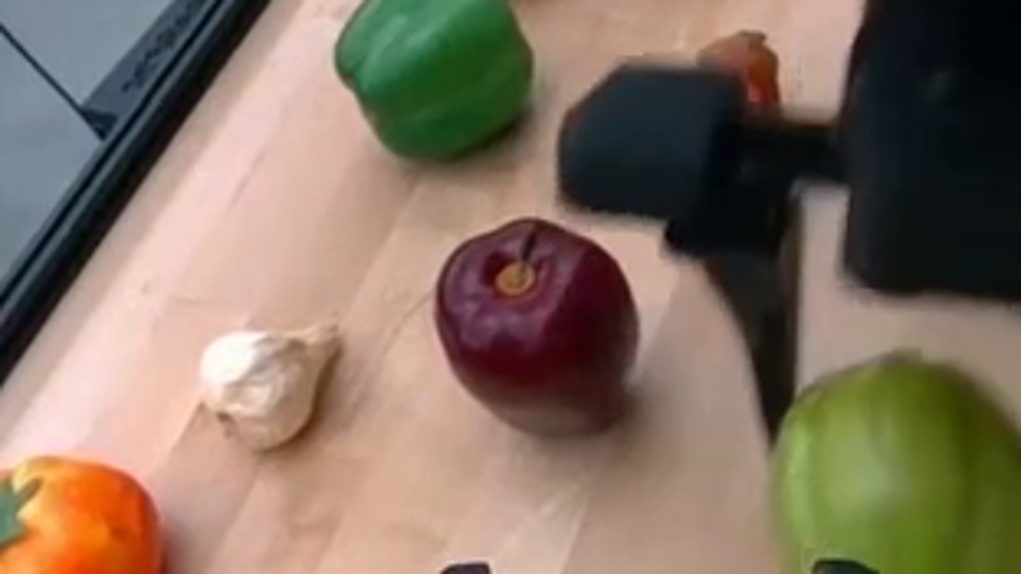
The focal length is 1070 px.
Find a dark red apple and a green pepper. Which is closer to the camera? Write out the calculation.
Dark red apple: pixel (533, 300), depth: about 35.9 cm
Green pepper: pixel (431, 50), depth: about 46.1 cm
Comparison: 35.9 < 46.1
Answer: dark red apple
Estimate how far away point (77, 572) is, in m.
0.380
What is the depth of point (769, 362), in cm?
28.6
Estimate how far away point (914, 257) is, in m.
0.194
